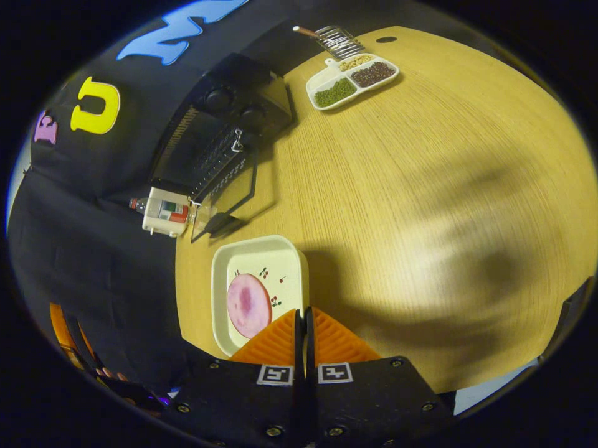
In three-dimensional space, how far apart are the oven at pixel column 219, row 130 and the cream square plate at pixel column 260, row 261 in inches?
12.5 inches or so.

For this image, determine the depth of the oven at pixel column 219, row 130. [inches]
The depth is 13.5 inches.

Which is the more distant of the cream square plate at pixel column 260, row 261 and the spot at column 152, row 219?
The spot at column 152, row 219 is further.

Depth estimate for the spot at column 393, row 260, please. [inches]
About 6.2 inches from the camera.

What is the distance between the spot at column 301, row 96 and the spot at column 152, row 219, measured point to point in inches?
Around 21.8 inches.

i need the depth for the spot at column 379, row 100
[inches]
Looks like 8.0 inches.

